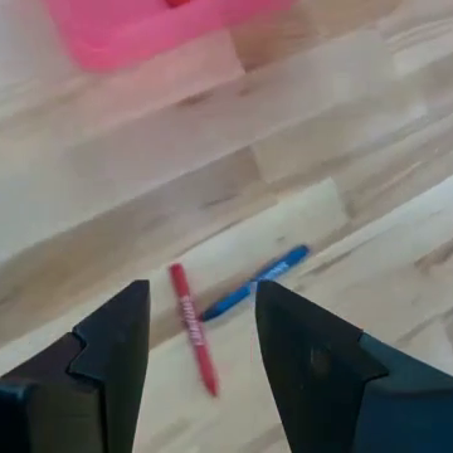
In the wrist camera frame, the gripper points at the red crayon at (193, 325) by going down.
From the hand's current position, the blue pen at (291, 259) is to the right.
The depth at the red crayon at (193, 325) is 0.256 m.
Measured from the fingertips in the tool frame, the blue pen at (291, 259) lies 0.069 m right, 0.057 m down and 0.156 m forward.
